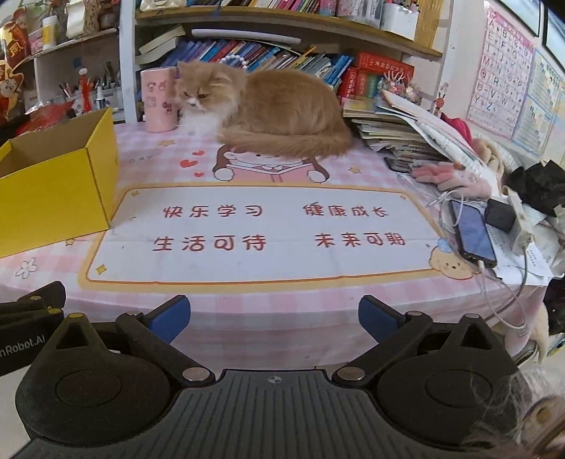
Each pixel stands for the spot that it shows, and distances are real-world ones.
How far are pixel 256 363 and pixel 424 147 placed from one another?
0.612 m

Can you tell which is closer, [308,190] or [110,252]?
[110,252]

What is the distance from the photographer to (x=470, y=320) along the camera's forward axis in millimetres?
71

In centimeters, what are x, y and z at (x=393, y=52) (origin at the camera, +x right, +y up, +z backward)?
(46.0, 69.4, -74.8)

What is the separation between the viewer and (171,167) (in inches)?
17.28

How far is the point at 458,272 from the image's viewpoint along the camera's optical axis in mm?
306

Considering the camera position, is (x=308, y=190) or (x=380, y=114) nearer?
(x=308, y=190)

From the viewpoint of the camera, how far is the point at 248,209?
0.363 m

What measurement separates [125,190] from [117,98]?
59.8 cm

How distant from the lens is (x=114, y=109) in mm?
700

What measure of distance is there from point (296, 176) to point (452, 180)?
1.073 feet

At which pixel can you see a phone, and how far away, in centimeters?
(473,235), 35.2 centimeters

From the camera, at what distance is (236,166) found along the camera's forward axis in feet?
1.503

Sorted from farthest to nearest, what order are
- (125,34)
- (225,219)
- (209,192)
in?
(125,34)
(209,192)
(225,219)

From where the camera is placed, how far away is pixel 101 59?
69.3 centimetres

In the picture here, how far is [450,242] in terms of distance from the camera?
35.6 cm

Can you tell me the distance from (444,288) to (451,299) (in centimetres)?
1.9

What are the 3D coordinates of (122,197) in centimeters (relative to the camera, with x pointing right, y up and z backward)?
(-23.4, 5.7, -35.8)
